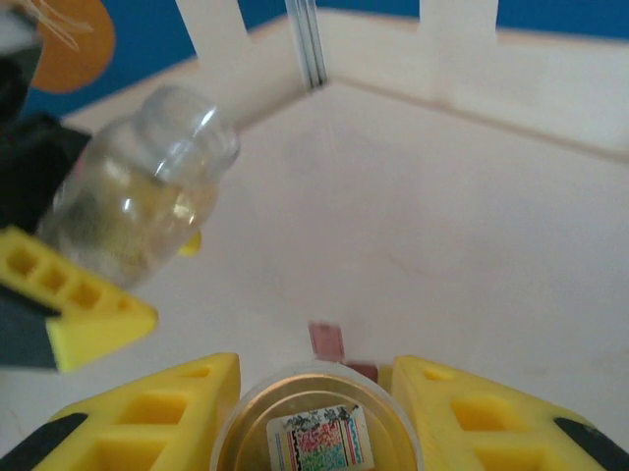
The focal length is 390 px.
Prompt: Distance of the dark red box at (327, 340) from the lens?
1: 656 millimeters
2: 322 millimeters
3: 1338 millimeters
Response: 2

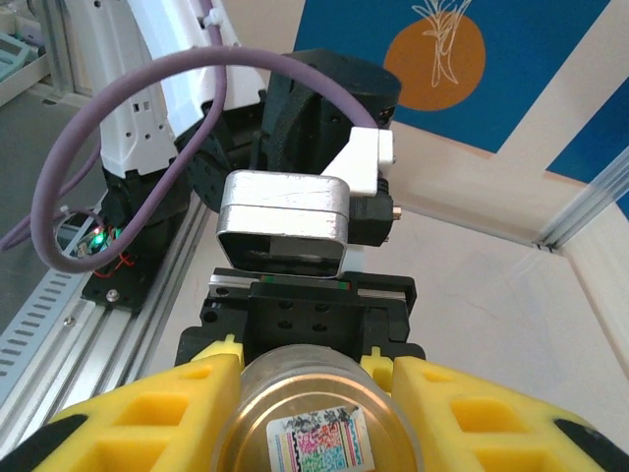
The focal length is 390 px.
Prompt: Distance of the small square sticker at (316, 437) from the lens?
1: 36 millimeters
2: 18 millimeters
3: 144 millimeters
4: 72 millimeters
Response: 4

